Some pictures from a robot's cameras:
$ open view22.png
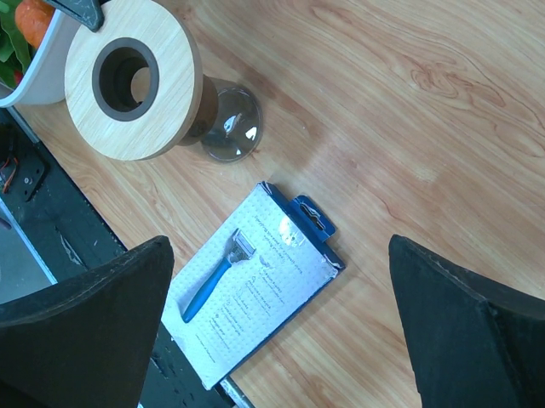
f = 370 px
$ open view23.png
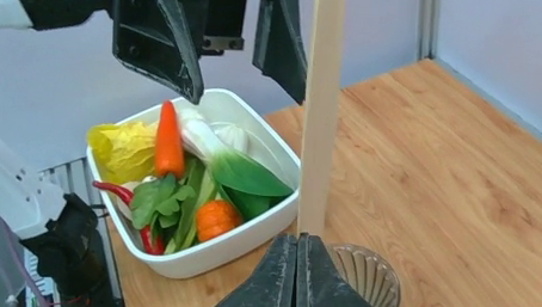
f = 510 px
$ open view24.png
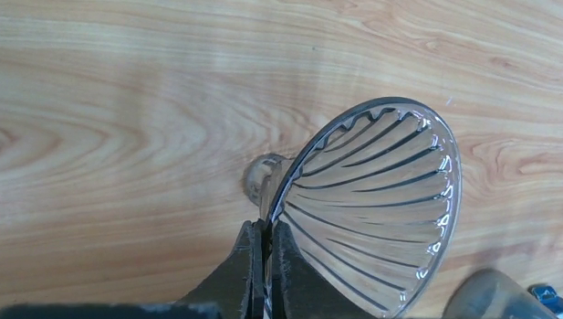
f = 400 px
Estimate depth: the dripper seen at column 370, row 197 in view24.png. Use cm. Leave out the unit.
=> 19.2
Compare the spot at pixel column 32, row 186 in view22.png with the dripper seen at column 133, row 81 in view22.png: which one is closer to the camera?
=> dripper seen at column 133, row 81 in view22.png
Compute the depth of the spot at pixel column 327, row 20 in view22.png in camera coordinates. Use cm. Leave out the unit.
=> 36.2
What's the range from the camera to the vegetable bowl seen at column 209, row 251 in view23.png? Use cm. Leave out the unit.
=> 67.8
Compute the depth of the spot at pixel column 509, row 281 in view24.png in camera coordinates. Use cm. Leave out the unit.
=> 40.4
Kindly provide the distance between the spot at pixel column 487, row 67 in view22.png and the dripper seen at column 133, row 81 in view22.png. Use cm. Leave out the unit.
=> 29.3
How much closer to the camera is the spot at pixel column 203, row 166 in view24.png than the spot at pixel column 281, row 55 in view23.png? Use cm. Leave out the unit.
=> 13.8
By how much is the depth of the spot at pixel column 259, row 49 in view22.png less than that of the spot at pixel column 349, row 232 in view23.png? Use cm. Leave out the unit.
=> 35.5
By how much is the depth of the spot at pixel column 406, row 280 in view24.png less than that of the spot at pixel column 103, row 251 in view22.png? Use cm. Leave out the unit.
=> 29.3
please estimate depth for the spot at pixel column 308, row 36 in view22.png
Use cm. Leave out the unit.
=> 37.0
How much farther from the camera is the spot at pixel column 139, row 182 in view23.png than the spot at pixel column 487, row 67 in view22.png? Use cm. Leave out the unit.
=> 52.3
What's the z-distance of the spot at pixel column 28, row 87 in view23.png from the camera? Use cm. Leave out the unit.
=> 87.6
